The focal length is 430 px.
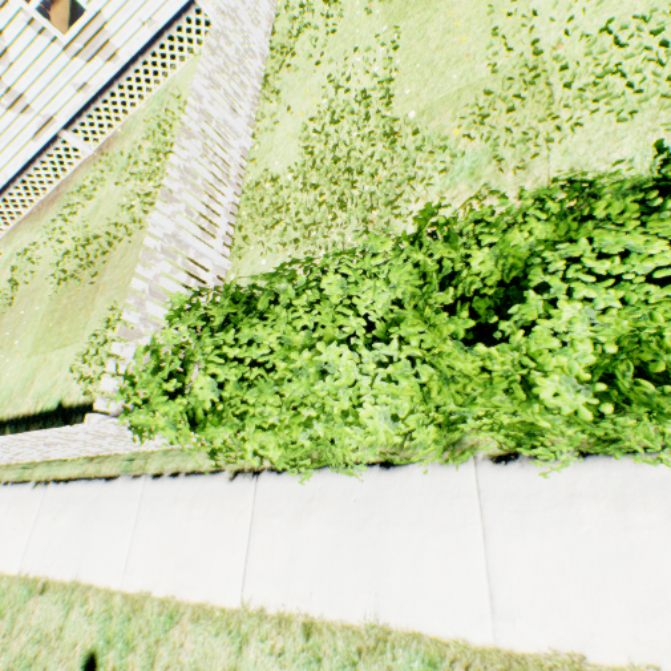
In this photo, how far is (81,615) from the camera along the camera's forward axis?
5050 millimetres

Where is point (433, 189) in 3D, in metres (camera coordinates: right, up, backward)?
(1.11, 1.65, -4.64)

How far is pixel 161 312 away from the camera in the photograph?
5.07 m

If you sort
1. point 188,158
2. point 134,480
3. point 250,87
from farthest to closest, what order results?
point 250,87, point 188,158, point 134,480

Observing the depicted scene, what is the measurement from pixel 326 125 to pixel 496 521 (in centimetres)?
565

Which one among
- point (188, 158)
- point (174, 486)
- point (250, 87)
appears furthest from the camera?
point (250, 87)

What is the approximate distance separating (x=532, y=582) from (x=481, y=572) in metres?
0.33

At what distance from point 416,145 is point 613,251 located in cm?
391

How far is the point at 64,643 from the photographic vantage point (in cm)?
504

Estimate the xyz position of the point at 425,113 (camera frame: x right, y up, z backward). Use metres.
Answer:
(1.15, 2.81, -5.16)

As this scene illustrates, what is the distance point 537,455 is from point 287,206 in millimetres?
4581

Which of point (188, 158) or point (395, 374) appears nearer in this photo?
point (395, 374)

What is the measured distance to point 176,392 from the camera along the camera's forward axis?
325cm

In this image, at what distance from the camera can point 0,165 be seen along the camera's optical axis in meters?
11.5

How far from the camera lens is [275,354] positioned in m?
2.58

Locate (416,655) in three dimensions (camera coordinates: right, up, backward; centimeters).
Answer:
(57, -221, -306)

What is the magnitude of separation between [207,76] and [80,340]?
5051mm

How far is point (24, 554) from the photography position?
6.12 m

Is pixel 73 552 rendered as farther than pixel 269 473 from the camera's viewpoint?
Yes

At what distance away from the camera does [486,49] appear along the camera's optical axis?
16.3 feet

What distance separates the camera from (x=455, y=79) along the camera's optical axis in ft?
16.7

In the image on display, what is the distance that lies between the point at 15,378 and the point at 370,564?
8.51 m

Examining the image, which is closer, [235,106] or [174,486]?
[174,486]
